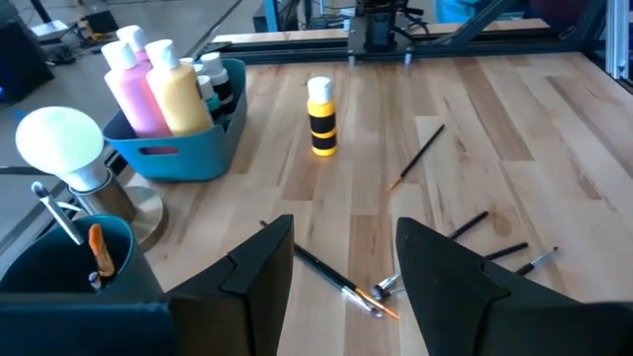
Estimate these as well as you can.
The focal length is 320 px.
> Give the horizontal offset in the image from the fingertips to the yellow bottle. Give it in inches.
6.3 inches to the left.
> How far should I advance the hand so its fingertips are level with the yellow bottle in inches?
~9.7 inches.
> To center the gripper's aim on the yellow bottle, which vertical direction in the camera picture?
Up.
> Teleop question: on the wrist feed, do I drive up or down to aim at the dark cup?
Down.
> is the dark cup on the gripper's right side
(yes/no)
No.
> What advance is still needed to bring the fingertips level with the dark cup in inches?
~3.7 inches.
